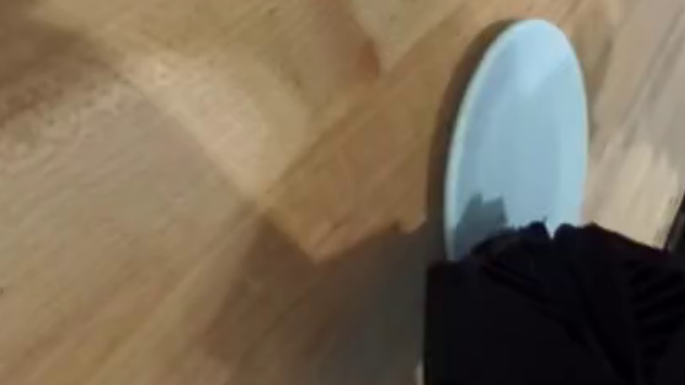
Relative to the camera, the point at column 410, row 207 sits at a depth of 0.180 meters.
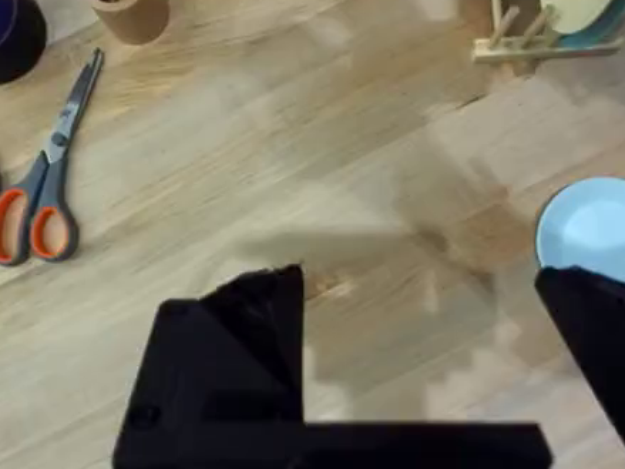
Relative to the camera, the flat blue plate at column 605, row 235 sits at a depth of 0.445 meters.
